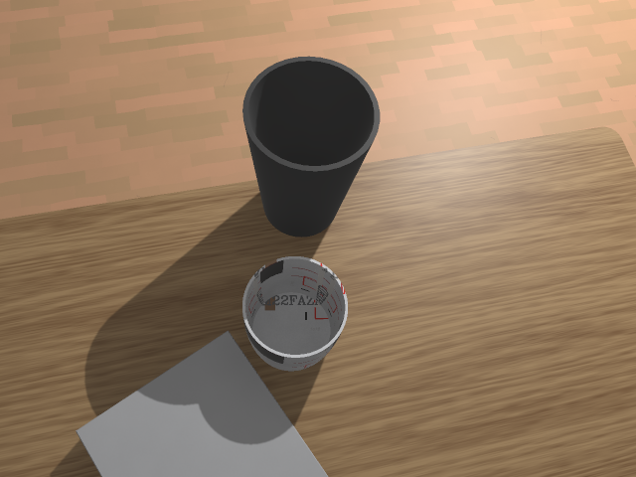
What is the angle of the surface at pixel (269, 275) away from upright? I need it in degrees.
2 degrees

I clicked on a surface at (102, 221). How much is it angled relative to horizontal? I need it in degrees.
0 degrees

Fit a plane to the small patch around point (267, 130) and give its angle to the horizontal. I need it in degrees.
84 degrees

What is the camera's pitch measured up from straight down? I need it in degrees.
24 degrees

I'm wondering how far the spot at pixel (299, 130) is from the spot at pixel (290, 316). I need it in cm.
12cm

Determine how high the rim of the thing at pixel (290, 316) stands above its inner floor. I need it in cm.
5cm

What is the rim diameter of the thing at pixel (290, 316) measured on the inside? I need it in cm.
5cm

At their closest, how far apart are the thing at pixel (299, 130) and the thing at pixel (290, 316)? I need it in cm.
3cm

